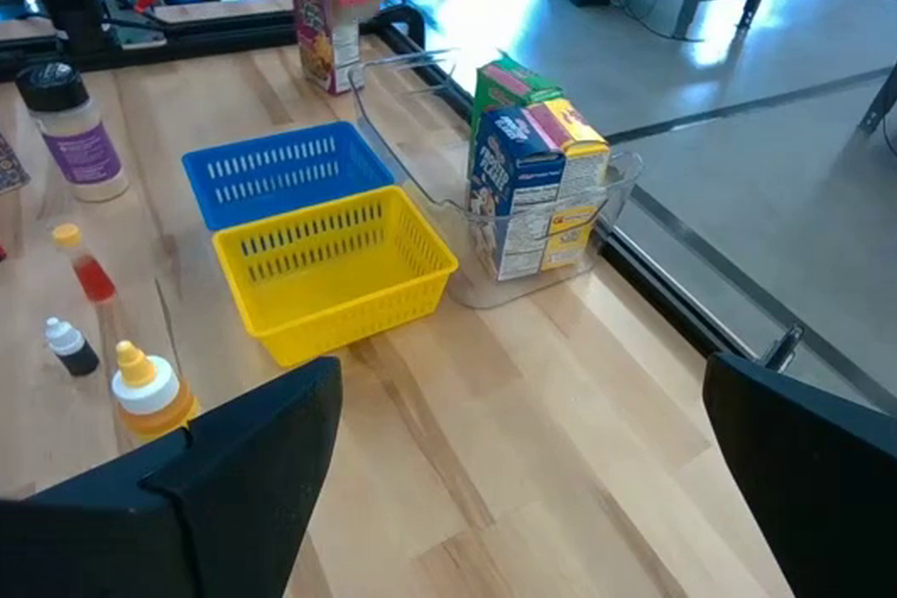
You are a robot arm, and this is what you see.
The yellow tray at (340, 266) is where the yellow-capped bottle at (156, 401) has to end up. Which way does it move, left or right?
Right.

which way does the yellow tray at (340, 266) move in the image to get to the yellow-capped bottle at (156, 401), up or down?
Down.

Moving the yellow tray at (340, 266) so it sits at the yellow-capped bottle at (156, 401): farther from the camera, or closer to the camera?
Closer.

